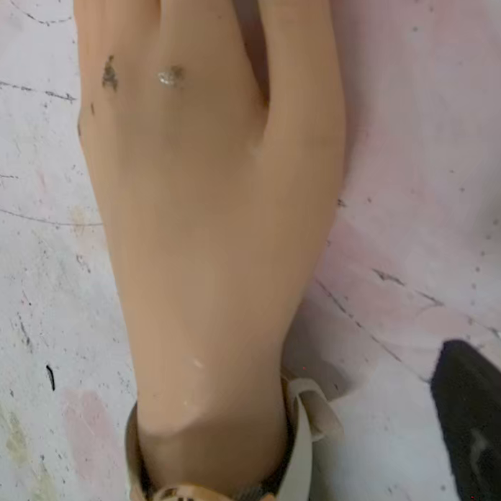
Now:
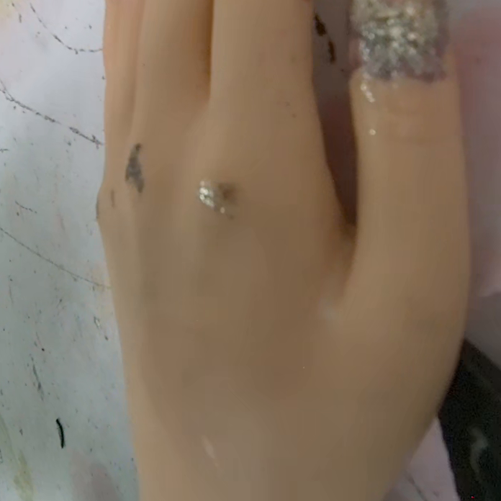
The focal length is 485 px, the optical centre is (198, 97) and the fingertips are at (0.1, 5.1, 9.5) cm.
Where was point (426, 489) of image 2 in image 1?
[337, 294]
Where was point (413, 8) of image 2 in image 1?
out of view
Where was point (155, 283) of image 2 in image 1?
[130, 155]
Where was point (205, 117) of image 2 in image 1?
[158, 25]
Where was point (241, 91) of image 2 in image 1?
[182, 2]
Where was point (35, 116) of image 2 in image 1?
[12, 89]
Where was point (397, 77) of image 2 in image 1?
out of view
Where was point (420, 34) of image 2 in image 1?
out of view
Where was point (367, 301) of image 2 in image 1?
[278, 134]
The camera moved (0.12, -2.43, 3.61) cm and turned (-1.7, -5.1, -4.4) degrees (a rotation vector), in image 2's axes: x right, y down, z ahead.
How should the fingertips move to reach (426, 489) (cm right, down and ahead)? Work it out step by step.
Match in image 1: (337, 294)
Lens distortion: small
Without the rotation = (337, 294) rotated by (1.7, 5.1, 4.4) degrees = (368, 295)
Parallax in y = 295 − 489 = -194 px
Pixels from centre = 295 − 97 = 198 px
Depth = (focal length × move down − pixels from centre × move ahead) / parallax = (485 × (-2.43) − 198 × 3.61) / (-194) = (-1178.55 − 714.78) / (-194) = -1893.33 / (-194) = 9.8 cm
Right of the camera ≈ 4.6 cm
Down from the camera ≈ 7.4 cm
From the fingertips = (right, down, depth) − fingertips = (4.6, 7.4, 9.8) − (0.1, 5.1, 9.5) = (4.5, 2.3, 0.3) cm
Is that point where the fingertips would close? no
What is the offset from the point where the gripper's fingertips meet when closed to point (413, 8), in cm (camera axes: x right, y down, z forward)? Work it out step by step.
Match in image 1: out of view, so can't triangulate
Depth ≈ 7.7 cm
Right of the camera = (x − centre x) × depth / focal length = (413 − 198) × 7.7 / 485 = 3.4 cm
Down from the camera = (y − centre y) × depth / focal length = (8 − 97) × 7.7 / 485 = -1.4 cm
From the fingertips = (right, down, depth) − fingertips = (3.4, -1.4, 7.7) − (0.1, 5.1, 9.5) = (3.3, -6.5, -1.8) cm
Is that point where the fingertips would close? no
